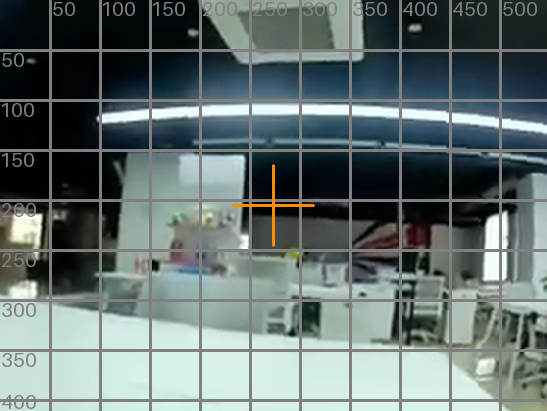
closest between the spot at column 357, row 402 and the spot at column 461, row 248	the spot at column 357, row 402
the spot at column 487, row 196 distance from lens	5.22 meters
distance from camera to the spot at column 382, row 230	5.22 meters
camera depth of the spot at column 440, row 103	3.95 meters
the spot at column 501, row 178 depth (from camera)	5.23 meters
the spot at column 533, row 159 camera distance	4.84 meters
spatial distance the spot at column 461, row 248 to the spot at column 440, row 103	2.09 meters
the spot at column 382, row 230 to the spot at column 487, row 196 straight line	1.59 meters
